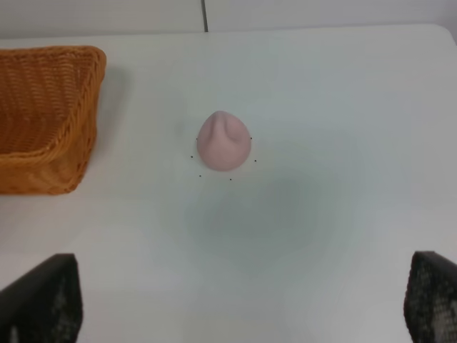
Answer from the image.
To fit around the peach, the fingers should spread 6.3 cm.
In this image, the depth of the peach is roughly 47.6 cm.
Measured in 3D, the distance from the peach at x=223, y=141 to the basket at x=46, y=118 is 25.1 cm.
